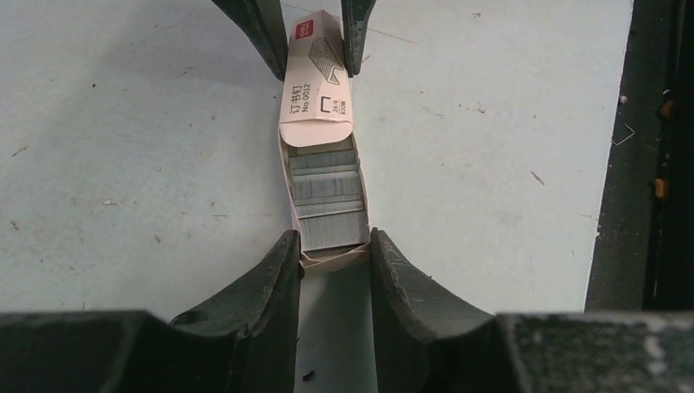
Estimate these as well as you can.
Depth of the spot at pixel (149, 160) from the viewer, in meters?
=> ~0.17 m.
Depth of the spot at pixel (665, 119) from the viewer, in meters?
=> ~0.19 m.
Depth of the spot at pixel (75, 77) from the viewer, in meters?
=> ~0.20 m.
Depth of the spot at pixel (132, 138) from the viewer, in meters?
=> ~0.18 m.
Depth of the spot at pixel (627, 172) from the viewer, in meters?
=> ~0.18 m.
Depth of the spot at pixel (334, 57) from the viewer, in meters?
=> ~0.16 m.
